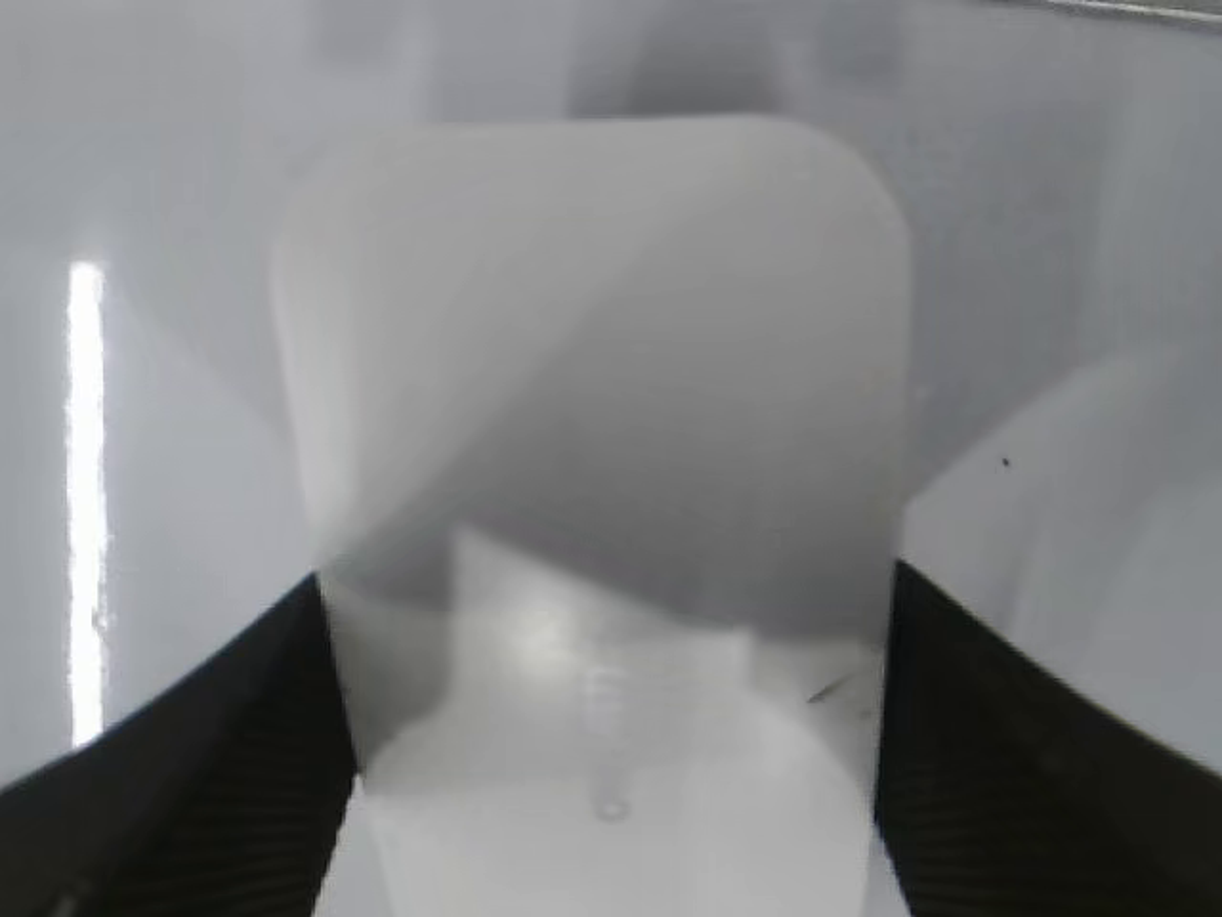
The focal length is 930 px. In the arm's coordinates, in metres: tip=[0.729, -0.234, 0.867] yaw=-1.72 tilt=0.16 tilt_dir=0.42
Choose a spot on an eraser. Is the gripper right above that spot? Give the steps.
Eraser: pixel (594, 440)
Spot straight below the gripper: (606, 620)
Gap right in the image ≈ -0.001 m
Gap up in the image ≈ 0.030 m
Image right, in the arm's axes = (cos(yaw), sin(yaw)) = (cos(-1.72), sin(-1.72)) = (-0.149, -0.989)
Image up, in the arm's axes = (-sin(yaw), cos(yaw)) = (0.989, -0.149)
Move = gap right · image right + gap up · image up = -0.001 · (-0.149, -0.989) + 0.030 · (0.989, -0.149) = (0.030, -0.003) m
New position = tip + move = (0.729, -0.234) + (0.030, -0.003) = (0.759, -0.237) m
Length of the move = √(0.030² + (-0.003)²) = 0.030 m
Lined up (within 0.02 m)? 0.030 ≥ 0.02, so no
